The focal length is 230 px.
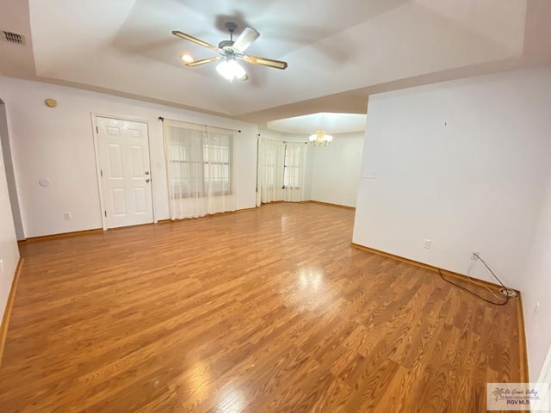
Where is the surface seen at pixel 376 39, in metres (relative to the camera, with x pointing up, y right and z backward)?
(1.73, 1.05, -2.33)

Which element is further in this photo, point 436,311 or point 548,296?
point 436,311

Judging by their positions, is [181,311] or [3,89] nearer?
[181,311]

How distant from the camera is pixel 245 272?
276 cm

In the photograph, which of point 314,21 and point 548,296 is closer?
point 548,296

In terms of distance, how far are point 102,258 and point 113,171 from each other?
6.14 ft

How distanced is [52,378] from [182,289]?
3.50ft

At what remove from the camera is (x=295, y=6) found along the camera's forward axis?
2088 mm

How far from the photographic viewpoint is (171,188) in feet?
16.0

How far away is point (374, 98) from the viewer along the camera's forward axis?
3324mm

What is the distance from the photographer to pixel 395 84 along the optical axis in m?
2.84

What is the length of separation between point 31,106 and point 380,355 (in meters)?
5.35

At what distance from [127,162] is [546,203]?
5829mm

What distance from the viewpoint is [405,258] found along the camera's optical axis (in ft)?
10.8

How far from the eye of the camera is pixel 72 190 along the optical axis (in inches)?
149

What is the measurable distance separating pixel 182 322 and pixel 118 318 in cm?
54

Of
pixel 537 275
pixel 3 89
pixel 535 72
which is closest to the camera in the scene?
pixel 537 275

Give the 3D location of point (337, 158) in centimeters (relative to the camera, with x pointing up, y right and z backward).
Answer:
(161, 210, -758)

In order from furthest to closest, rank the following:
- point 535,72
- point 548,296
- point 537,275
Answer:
1. point 535,72
2. point 537,275
3. point 548,296

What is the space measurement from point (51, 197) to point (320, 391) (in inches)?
184

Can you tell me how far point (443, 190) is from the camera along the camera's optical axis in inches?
113

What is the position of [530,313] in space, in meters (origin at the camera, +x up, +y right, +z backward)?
(-0.86, 2.05, -1.81)

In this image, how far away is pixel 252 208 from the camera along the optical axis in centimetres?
668
